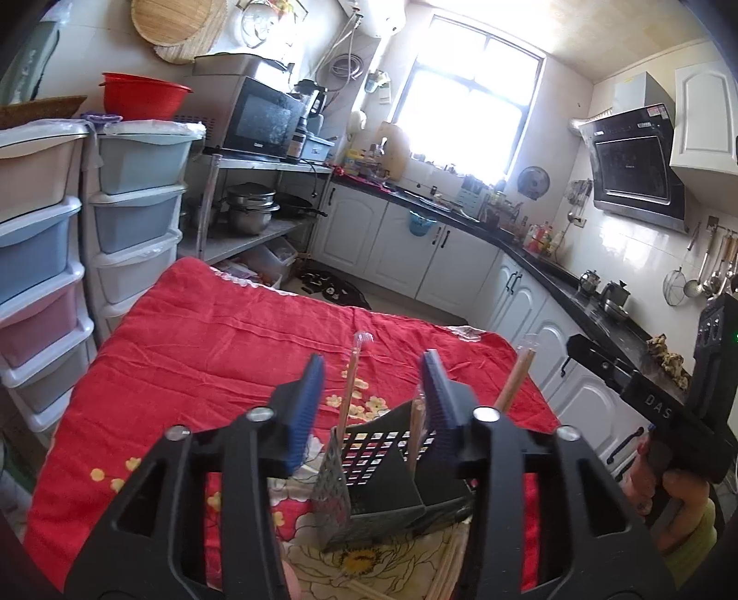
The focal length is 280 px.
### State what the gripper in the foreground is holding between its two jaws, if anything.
Nothing; its jaws are open

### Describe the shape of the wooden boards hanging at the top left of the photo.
They are round and flat.

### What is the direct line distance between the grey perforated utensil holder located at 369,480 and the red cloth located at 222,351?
They're about 0.26 m apart.

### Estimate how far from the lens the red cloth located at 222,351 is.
The depth is 0.36 m.

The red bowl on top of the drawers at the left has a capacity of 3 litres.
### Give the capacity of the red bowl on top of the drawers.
3 litres

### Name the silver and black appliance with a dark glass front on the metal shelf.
A microwave oven

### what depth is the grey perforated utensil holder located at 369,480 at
It's about 0.25 m away.

